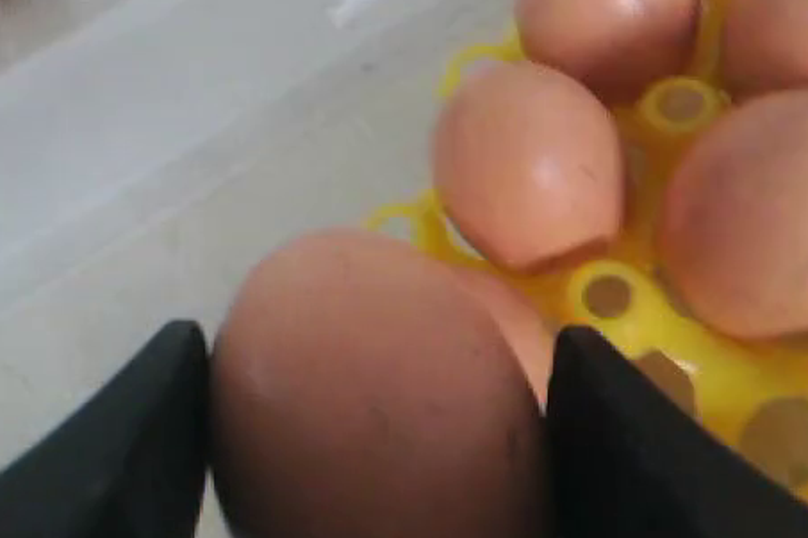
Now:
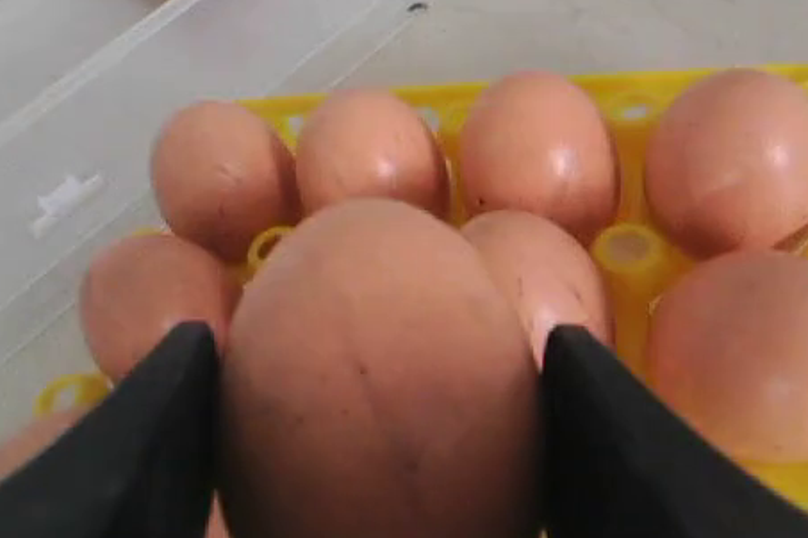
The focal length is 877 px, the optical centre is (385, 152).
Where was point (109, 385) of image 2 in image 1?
[450, 231]
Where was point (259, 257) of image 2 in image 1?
[657, 110]
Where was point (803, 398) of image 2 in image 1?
out of view
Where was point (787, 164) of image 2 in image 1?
out of view
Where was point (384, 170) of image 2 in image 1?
out of view
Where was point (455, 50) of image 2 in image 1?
out of view
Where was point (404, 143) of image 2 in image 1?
out of view
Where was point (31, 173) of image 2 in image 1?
out of view
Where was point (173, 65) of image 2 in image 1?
out of view
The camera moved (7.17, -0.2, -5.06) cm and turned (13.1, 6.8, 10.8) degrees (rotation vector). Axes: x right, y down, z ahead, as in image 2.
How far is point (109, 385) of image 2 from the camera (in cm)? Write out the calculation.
Same point in image 1: (450, 231)
Lens distortion: small
Without the rotation = (450, 231) rotated by (-13.1, -6.8, -10.8) degrees = (380, 435)
Shift in x = 380 − 109 = 271 px
Pixels from centre = 380 − 385 = -5 px
Depth = (focal length × move right − pixels from centre × move ahead) / shift = (877 × 7.17 − (-5) × (-5.06)) / 271 = (6288.09 − 25.3) / 271 = 6262.79 / 271 = 23.1 cm
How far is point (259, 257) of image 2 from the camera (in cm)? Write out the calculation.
Same point in image 1: (657, 110)
Lens distortion: small
Without the rotation = (657, 110) rotated by (-13.1, -6.8, -10.8) degrees = (555, 270)
Shift in x = 555 − 259 = 296 px
Pixels from centre = 555 − 385 = 170 px
Depth = (focal length × move right − pixels from centre × move ahead) / shift = (877 × 7.17 − 170 × (-5.06)) / 296 = (6288.09 − (-860.2)) / 296 = 7148.29 / 296 = 24.1 cm
